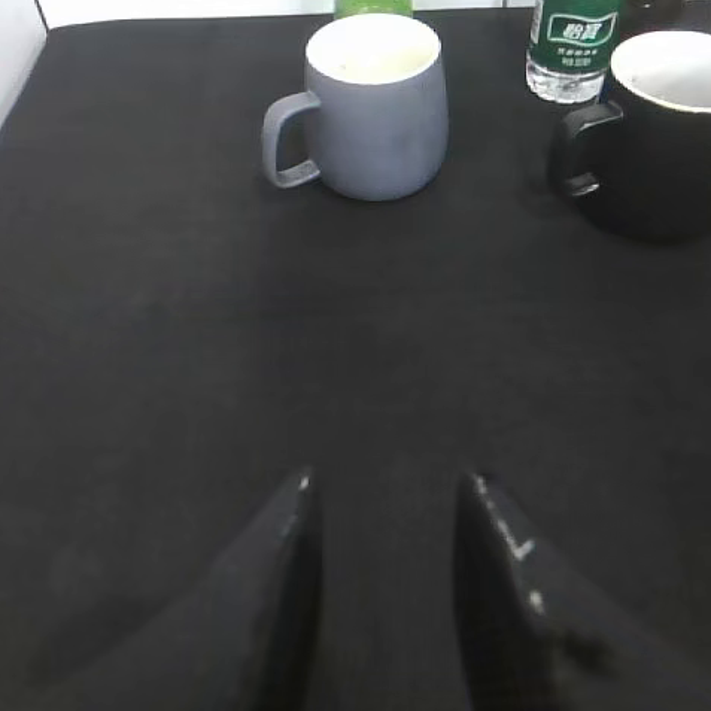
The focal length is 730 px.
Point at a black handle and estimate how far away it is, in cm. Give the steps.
Pixel: (570, 181)
Opposite edges: (564, 196), (596, 103)
Apparent span = sqrt((596 - 564)**2 + (196 - 103)**2) = 98 px
Physical span ~ 5.6 cm
Depth = focal length * physical span / apparent span = 730 * 5.6 / 98 = 41.7 cm
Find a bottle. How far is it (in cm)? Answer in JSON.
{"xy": [573, 36], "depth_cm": 49.1}
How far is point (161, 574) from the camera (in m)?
0.30
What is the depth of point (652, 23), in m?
0.56
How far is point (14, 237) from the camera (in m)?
0.44
